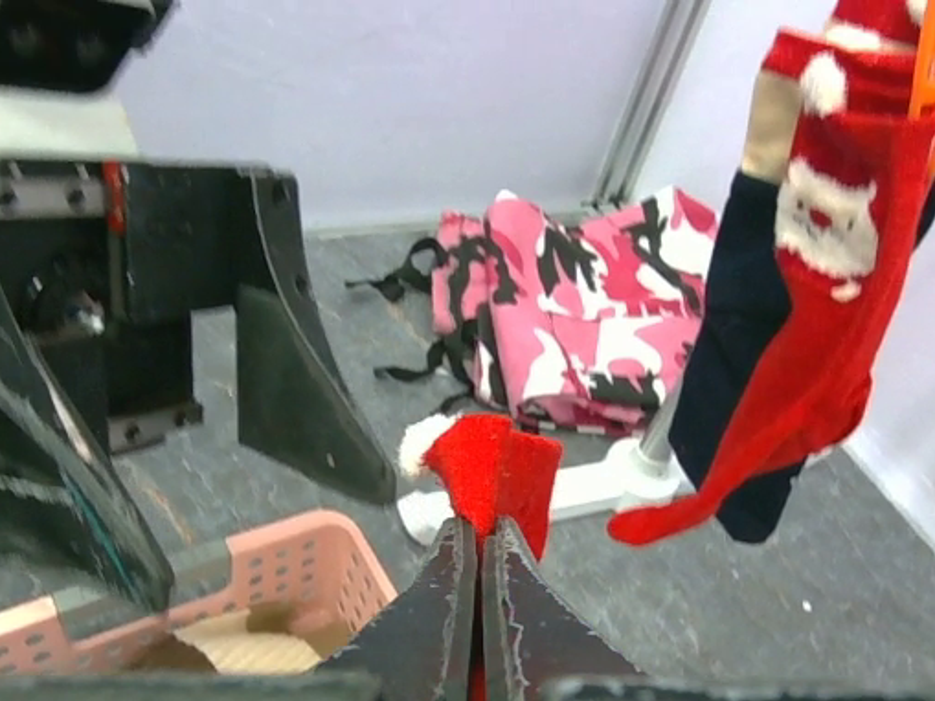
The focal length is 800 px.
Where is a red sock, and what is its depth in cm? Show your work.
Pixel: (858, 169)
Opposite edges: (726, 497), (876, 53)
Apparent size = √((876 - 726)² + (497 - 53)²) = 469 px
True size ≈ 16.9 cm
Depth = focal length · true size / apparent size = 800 · 16.9 / 469 = 28.8 cm
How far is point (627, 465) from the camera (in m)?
0.572
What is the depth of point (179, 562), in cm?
38.2
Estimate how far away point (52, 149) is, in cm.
22.8
